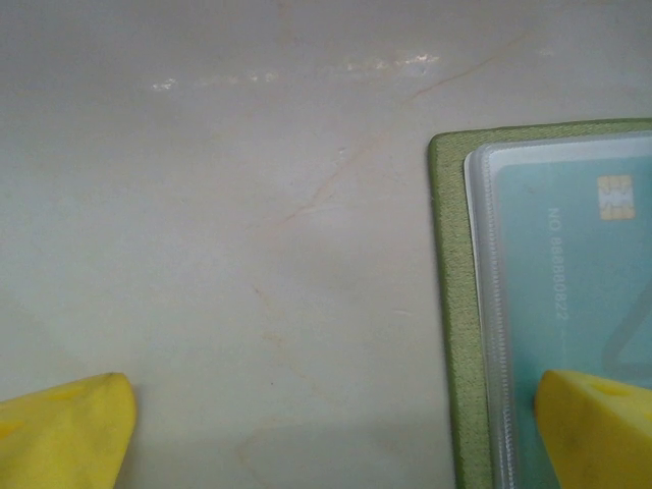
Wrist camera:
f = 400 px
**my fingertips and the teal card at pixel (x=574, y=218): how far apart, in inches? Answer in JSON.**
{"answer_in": 2.9}

